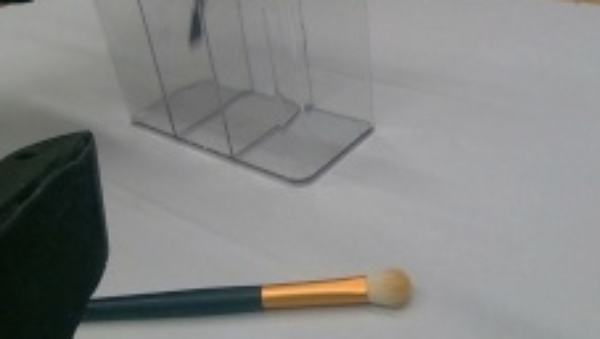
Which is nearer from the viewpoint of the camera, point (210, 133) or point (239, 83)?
point (239, 83)

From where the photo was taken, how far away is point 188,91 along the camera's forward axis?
0.868 feet

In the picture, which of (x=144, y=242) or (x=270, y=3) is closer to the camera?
(x=270, y=3)

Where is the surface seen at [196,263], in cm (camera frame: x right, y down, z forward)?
(-3.8, 3.4, 21.9)

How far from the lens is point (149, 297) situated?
7.85 inches

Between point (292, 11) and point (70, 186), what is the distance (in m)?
0.151

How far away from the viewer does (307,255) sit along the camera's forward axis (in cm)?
21.4

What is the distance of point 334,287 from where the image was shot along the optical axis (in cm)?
19.0

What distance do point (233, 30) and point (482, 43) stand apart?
19.2 cm

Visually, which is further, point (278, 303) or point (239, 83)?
point (239, 83)

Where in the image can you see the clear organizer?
(241, 35)

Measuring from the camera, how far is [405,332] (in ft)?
0.592

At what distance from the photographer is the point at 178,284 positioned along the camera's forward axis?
0.211 m

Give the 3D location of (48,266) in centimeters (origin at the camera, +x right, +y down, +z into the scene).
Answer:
(-2.9, 1.1, 6.9)

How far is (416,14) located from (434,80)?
0.111 m

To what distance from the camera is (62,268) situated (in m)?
0.072

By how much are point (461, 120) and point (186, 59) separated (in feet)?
0.439

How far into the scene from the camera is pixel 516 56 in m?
0.329
